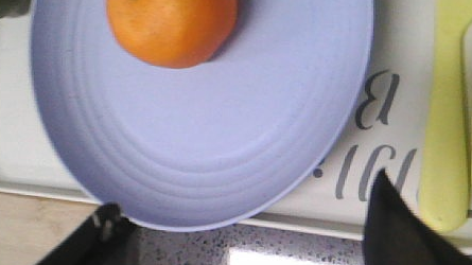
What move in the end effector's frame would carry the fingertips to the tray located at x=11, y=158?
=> Left: 0.168 m; down: 0.106 m; forward: 0.244 m.
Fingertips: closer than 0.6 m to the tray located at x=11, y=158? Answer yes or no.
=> Yes.
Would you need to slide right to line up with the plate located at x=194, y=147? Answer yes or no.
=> No.
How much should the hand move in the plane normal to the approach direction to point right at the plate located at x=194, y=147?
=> Left: 0.029 m; down: 0.068 m.
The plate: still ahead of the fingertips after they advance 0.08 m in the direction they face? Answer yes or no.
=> Yes.
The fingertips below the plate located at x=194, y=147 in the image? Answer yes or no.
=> Yes.
